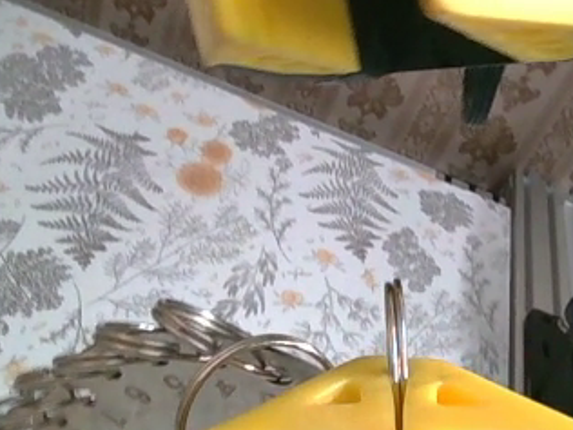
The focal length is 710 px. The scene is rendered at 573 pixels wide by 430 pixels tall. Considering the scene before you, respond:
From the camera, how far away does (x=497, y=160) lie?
2.613ft

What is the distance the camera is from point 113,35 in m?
0.833

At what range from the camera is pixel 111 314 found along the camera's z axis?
1.750 feet

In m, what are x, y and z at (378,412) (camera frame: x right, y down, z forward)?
(0.010, 0.021, 0.077)

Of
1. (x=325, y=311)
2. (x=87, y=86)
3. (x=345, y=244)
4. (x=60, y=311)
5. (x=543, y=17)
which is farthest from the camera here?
(x=87, y=86)

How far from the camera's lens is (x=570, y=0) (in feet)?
0.370

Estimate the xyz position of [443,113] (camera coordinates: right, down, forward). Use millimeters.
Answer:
(176, -114, 776)

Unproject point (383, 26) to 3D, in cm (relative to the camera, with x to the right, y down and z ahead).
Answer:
(2.7, -5.3, 19.3)

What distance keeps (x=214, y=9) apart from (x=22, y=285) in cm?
44.4

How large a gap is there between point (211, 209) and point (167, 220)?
0.040 metres

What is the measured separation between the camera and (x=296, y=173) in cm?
69.0

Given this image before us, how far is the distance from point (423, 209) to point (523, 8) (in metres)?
0.604

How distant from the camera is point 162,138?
67.0 cm

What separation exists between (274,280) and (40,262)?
6.91 inches

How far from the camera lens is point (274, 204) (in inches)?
25.68

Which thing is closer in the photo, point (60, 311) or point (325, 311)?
point (60, 311)

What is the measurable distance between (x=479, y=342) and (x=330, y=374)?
55.4cm

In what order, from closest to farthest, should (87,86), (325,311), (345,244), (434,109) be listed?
(325,311) → (345,244) → (87,86) → (434,109)

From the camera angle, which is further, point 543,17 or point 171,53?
point 171,53

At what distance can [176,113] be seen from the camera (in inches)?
27.54

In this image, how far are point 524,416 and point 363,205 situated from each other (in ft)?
2.009

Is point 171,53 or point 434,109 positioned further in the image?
point 171,53

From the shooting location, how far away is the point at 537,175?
79.6cm
